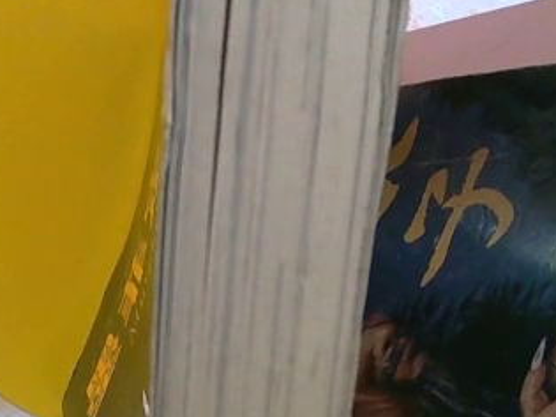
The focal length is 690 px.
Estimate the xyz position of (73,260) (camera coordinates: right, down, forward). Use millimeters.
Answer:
(-74, 19, 246)

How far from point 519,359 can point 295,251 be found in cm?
9.1

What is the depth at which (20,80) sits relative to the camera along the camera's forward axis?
0.233 meters

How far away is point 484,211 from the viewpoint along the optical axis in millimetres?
155

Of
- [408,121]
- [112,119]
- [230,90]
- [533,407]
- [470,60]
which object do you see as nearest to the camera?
[230,90]

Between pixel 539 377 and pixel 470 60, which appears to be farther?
pixel 470 60

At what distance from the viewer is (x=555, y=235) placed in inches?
5.33

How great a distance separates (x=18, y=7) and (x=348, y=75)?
0.213m

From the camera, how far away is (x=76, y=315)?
9.75 inches

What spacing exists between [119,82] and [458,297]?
15.4cm

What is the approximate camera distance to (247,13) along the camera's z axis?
0.047 m

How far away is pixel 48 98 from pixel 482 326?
168mm

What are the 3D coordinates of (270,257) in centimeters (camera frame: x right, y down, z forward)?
(-0.1, 0.3, 4.9)

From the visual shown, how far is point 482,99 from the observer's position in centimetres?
17.7

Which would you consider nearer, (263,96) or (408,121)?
(263,96)

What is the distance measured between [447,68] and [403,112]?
3.5cm

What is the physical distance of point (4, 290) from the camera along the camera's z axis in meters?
0.235

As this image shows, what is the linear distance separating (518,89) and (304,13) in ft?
0.436

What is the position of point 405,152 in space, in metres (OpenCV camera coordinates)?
(0.034, -0.015, 0.193)

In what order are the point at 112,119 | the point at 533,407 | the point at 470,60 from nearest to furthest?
the point at 533,407
the point at 470,60
the point at 112,119

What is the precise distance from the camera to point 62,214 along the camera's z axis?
0.243 meters

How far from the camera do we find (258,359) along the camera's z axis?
4.9 centimetres

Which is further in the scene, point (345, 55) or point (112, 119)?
point (112, 119)
